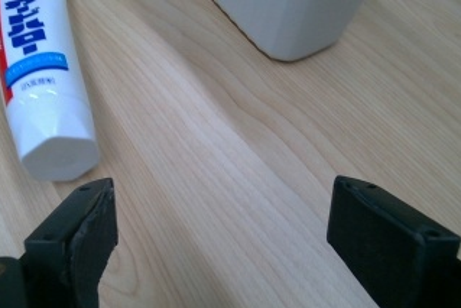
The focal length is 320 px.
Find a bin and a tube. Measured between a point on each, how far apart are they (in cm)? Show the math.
Bin: pixel (288, 25), depth ~ 18.5 cm
Tube: pixel (38, 78), depth ~ 15.2 cm
Offset in the image plane ~ 13.8 cm
Depth offset = 18.5 - 15.2 = 3.3 cm
Distance = sqrt(offset in the image plane**2 + depth offset**2) = sqrt(13.8**2 + 3.3**2) = 14.2 cm
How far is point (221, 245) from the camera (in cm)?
16.1
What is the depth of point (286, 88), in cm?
20.8
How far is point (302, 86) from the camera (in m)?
0.210
